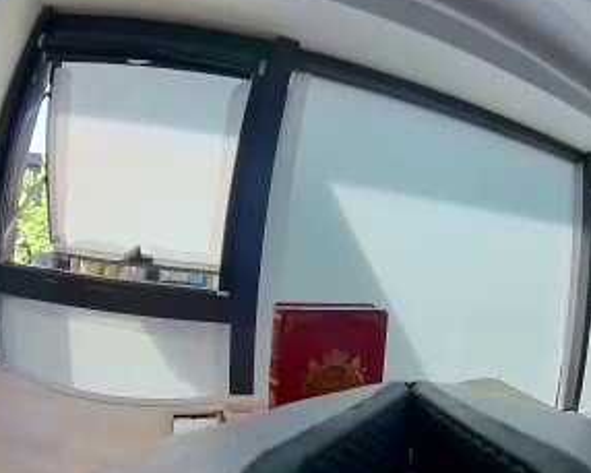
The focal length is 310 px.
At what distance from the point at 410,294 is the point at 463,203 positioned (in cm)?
45.7

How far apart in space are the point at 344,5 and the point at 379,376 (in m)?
0.95

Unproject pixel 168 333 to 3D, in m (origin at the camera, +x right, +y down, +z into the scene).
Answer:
(-0.431, 0.315, 1.055)

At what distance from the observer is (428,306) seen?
1163 mm

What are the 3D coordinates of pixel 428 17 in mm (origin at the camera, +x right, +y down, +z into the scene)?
(376, -715, 810)

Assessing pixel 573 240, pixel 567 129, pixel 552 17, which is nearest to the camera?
pixel 552 17

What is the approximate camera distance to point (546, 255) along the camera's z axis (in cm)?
122.0

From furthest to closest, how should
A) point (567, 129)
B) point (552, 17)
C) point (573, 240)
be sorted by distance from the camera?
1. point (573, 240)
2. point (567, 129)
3. point (552, 17)

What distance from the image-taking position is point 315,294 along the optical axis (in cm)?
111.7

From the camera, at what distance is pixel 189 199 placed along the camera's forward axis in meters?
1.20

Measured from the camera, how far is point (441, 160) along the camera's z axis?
1.16 m

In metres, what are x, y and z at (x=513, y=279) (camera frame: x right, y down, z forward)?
(0.993, 0.215, 1.198)

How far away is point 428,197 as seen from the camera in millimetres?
1159

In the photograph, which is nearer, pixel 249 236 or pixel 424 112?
pixel 249 236

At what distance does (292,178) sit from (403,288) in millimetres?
591

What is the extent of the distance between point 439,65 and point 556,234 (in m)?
1.10

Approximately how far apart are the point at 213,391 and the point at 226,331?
0.739ft

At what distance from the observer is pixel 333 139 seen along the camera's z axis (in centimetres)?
112.7

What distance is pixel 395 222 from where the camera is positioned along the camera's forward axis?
1.15m

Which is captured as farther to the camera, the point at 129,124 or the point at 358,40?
the point at 129,124

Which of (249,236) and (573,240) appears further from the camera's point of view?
(573,240)

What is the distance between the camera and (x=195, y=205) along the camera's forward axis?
1202mm

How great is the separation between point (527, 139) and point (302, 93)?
1.07m
